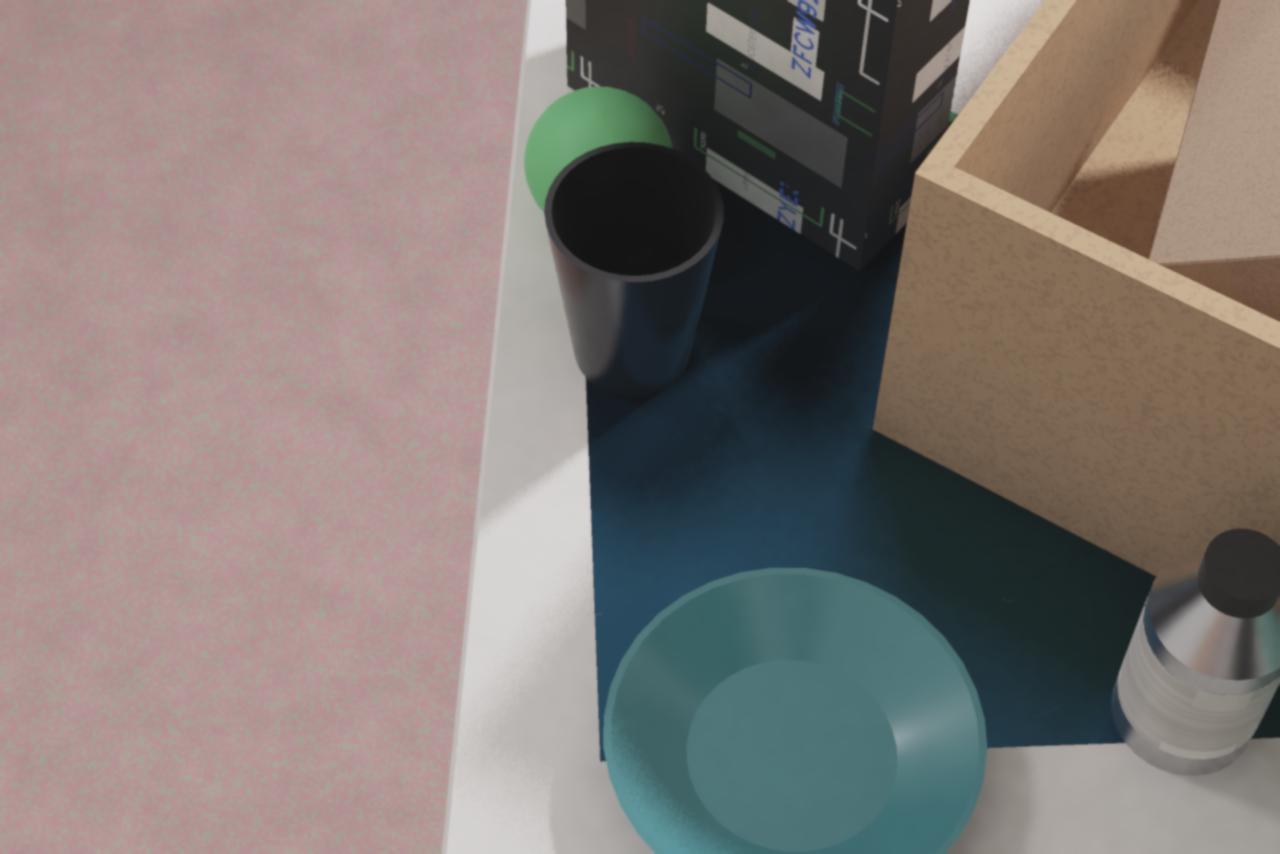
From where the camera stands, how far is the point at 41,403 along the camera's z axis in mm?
2166

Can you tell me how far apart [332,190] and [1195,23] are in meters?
1.285

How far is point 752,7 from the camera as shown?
992mm

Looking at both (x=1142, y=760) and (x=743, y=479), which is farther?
(x=743, y=479)

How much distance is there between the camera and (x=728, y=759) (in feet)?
3.058

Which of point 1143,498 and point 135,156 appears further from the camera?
point 135,156

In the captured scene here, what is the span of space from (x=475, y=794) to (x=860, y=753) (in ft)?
0.495

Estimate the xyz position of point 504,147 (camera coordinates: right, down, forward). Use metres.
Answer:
(-0.133, -0.273, 2.340)

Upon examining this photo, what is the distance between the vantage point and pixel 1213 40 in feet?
3.283

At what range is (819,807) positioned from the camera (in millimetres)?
921

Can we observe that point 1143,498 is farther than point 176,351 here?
No

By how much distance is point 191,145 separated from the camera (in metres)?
2.337

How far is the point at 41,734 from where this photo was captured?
198.2 centimetres

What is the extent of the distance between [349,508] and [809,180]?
44.23 inches

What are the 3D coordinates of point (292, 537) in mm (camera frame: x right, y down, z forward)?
(-304, 97, 2090)

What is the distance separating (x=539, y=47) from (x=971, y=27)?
20.9 centimetres

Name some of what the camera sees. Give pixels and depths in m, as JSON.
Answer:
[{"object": "bottle", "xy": [1203, 656], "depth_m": 0.868}]

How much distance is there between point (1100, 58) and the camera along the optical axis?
102.4 centimetres
